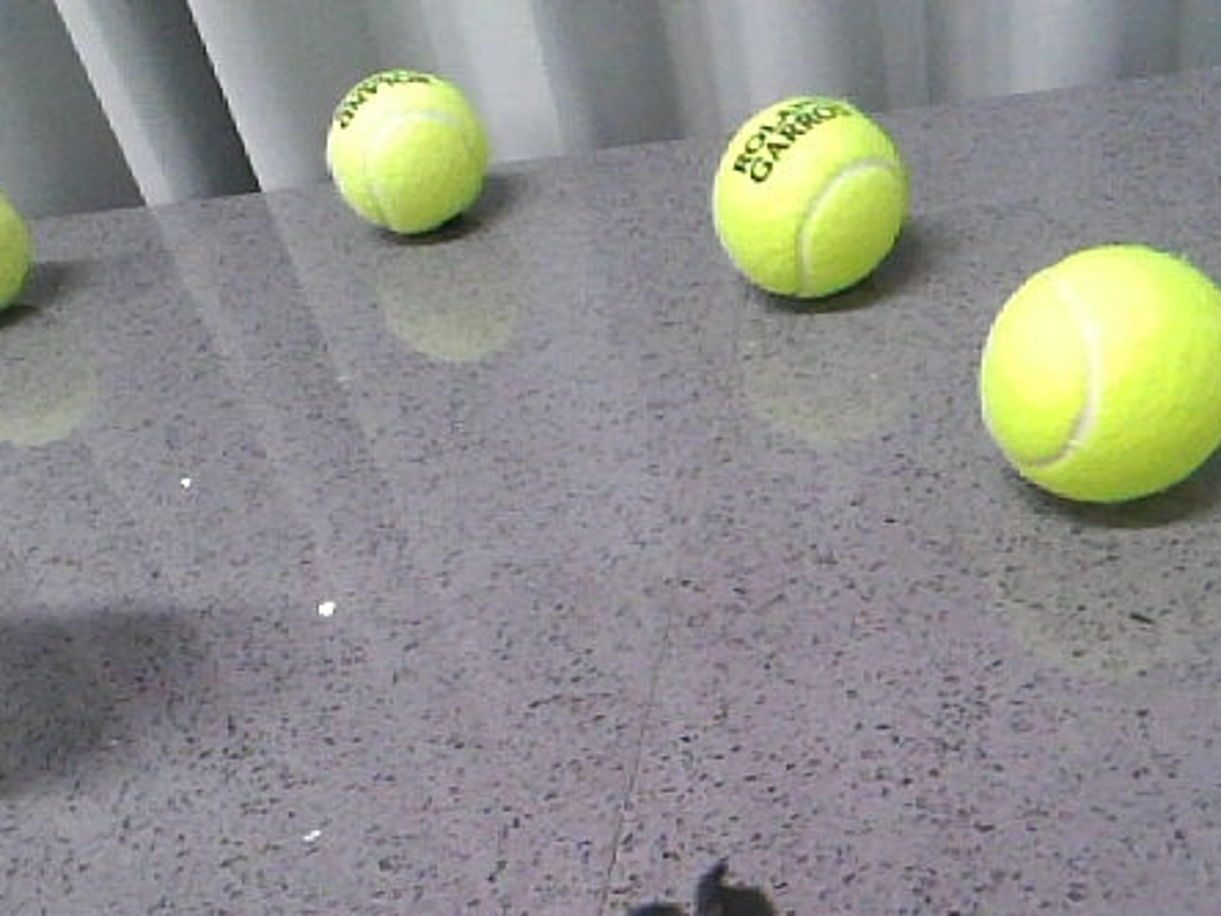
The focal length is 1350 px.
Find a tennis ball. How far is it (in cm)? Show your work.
Location: (809, 199)
Opposite edges: (739, 265), (877, 127)
Size in the image = sqrt((877 - 739)^2 + (265 - 127)^2) = 195 px
Real size ≈ 6.4 cm
Depth = focal length * real size / size in the image = 1350 * 6.4 / 195 = 44.3 cm
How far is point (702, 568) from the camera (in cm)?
38.5
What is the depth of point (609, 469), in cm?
43.3
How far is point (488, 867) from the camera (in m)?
0.31
